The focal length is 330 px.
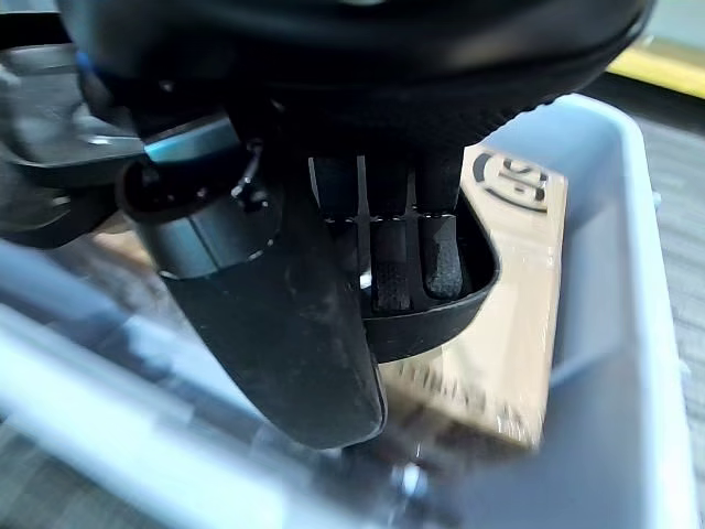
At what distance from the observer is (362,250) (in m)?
0.105

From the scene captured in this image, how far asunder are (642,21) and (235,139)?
0.063 metres

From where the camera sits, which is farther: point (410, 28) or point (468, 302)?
point (468, 302)

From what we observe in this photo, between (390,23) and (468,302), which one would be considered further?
(468,302)

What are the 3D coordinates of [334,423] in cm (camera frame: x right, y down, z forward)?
(-0.5, 4.5, 10.0)

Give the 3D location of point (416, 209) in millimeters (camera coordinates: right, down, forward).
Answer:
(21, -21, 110)

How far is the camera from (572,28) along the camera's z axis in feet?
0.144

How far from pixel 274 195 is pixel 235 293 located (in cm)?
2.1

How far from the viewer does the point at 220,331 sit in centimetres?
7.2

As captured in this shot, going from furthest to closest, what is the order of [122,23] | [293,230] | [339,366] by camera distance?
[339,366], [293,230], [122,23]

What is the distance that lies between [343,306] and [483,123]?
0.047m

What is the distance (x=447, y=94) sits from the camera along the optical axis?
2.04 inches

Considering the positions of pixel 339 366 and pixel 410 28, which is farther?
pixel 339 366

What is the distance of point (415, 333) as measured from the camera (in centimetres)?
10.1

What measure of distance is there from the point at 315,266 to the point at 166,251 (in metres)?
0.028

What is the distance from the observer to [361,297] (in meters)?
0.099

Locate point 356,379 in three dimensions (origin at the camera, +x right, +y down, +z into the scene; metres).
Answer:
(0.001, 0.029, 0.090)

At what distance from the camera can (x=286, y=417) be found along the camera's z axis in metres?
0.094

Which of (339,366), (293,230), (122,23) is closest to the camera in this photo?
(122,23)

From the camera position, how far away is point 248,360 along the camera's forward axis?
79mm

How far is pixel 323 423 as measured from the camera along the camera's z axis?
0.099m

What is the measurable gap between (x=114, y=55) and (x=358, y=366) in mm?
77
